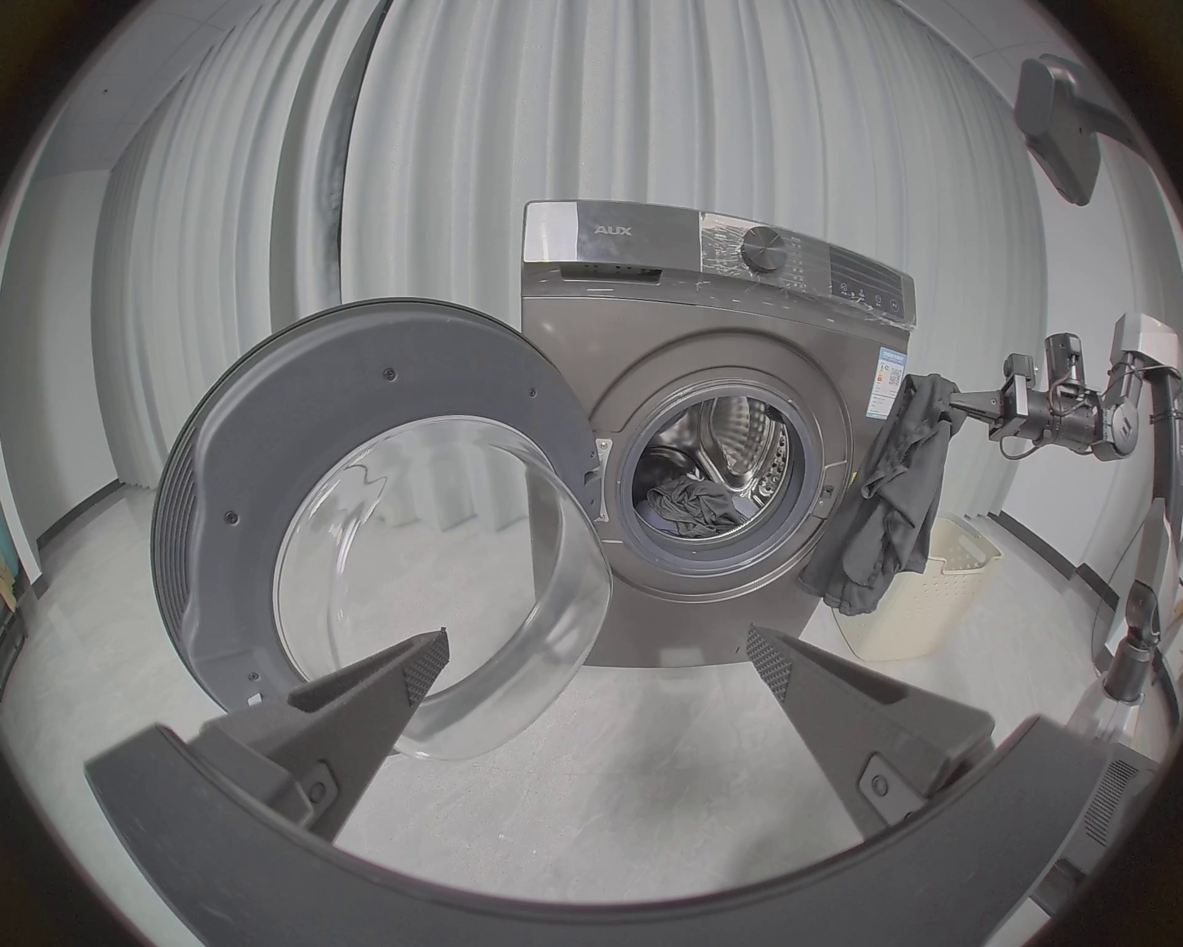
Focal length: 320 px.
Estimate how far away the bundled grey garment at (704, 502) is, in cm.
67.2
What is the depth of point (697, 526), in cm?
60.3
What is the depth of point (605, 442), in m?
0.45
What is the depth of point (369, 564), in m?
0.20
